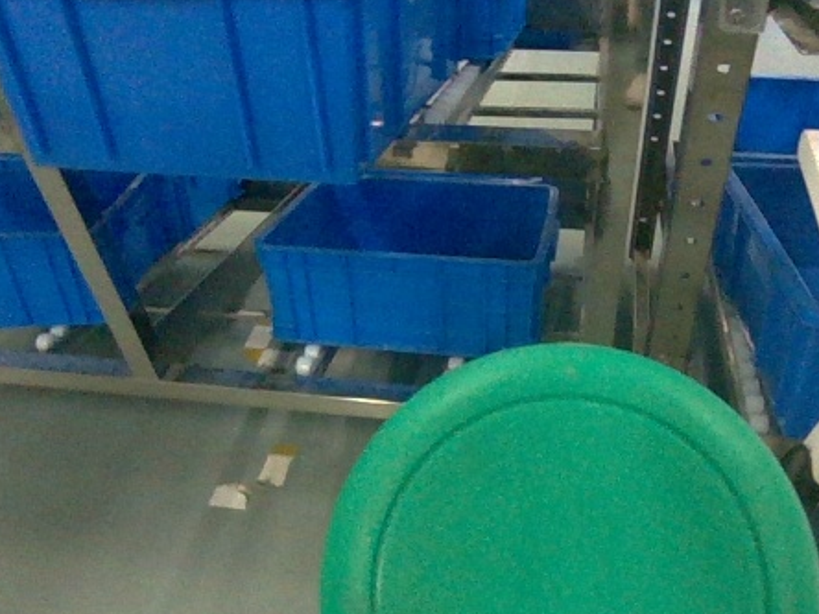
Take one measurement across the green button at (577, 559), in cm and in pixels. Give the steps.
True span ≈ 4.3 cm
Endpoints: (325, 559), (816, 559)
Span in the image = 816 - 325 = 491 px
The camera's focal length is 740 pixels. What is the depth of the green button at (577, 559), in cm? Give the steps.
Distance from the camera = focal length × true span / span in the image = 740 × 4.3 / 491 = 6.5 cm
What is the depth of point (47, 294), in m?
1.169
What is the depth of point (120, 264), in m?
0.999
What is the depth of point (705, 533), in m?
0.066
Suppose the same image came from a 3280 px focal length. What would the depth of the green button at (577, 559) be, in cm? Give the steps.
Distance from the camera = focal length × true span / span in the image = 3280 × 4.3 / 491 = 28.7 cm
